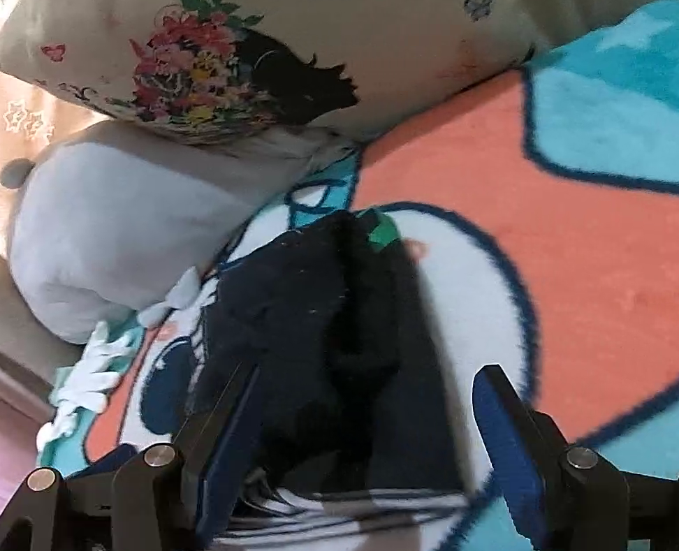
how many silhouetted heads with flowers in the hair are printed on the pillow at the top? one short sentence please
there is one silhouetted head on the pillow.
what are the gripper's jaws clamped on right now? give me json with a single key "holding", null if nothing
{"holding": null}
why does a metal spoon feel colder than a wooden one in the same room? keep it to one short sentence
metal conducts heat away from your hand faster than wood does.
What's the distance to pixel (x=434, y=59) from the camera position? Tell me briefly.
Close to 252 millimeters.
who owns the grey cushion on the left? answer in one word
unknown
